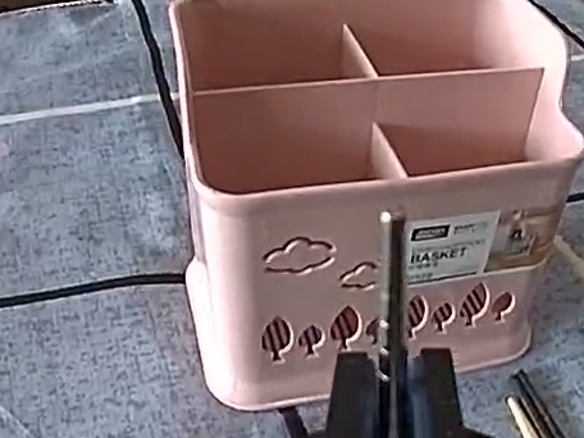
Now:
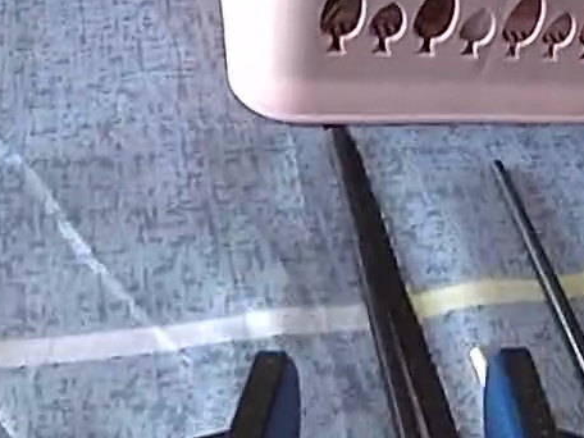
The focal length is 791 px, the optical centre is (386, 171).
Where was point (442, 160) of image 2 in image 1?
hidden
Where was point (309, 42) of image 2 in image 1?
[257, 359]
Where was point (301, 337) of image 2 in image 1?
out of view
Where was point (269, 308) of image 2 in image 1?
out of view
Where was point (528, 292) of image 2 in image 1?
out of view
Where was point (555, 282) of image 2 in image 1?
out of view
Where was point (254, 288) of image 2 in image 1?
out of view
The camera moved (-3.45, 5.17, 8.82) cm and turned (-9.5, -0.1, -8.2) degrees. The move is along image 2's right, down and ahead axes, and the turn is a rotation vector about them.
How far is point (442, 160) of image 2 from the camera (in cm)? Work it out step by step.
Match in image 1: hidden, so can't triangulate
Depth ≈ 23.3 cm
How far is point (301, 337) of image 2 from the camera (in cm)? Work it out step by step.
Match in image 1: out of view, so can't triangulate
Depth ≈ 18.3 cm
